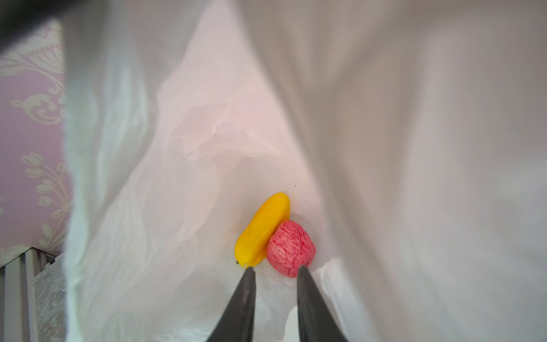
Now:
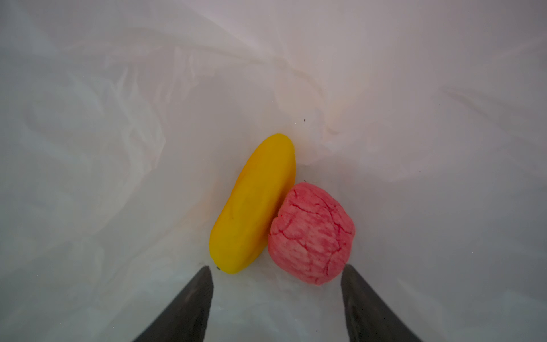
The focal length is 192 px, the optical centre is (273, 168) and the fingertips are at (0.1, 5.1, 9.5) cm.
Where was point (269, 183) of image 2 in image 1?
[272, 217]
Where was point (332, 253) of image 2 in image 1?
[297, 255]
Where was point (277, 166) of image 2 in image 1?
[277, 209]
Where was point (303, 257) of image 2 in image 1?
[283, 255]
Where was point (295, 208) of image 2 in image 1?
[282, 230]
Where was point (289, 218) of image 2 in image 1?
[279, 234]
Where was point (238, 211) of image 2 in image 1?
[256, 229]
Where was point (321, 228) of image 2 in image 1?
[293, 241]
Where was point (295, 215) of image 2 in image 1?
[282, 233]
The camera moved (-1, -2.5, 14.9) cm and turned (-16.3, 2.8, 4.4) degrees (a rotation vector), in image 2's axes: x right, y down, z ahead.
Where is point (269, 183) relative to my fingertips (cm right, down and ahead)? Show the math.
Match in image 1: (272, 217)
Lens distortion: small, but non-square pixels can throw off triangulation
Depth by eye ≈ 16.2 cm
Right of the camera = (x − centre x) × depth ÷ focal length = (269 − 273) × 16.2 ÷ 192 = -0.3 cm
Down from the camera = (y − centre y) × depth ÷ focal length = (183 − 168) × 16.2 ÷ 192 = 1.3 cm
From the fingertips = (right, down, depth) − fingertips = (-0.3, 1.3, 16.2) − (0.1, 5.1, 9.5) = (-0.4, -3.8, 6.7) cm
Between the fingers? no
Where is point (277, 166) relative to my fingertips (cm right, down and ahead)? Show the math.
Match in image 1: (277, 209)
Lens distortion: small, but non-square pixels can throw off triangulation
Depth by eye ≈ 16.8 cm
Right of the camera = (x − centre x) × depth ÷ focal length = (277 − 273) × 16.8 ÷ 192 = 0.4 cm
Down from the camera = (y − centre y) × depth ÷ focal length = (166 − 168) × 16.8 ÷ 192 = -0.2 cm
From the fingertips = (right, down, depth) − fingertips = (0.4, -0.2, 16.8) − (0.1, 5.1, 9.5) = (0.3, -5.3, 7.3) cm
Between the fingers? no
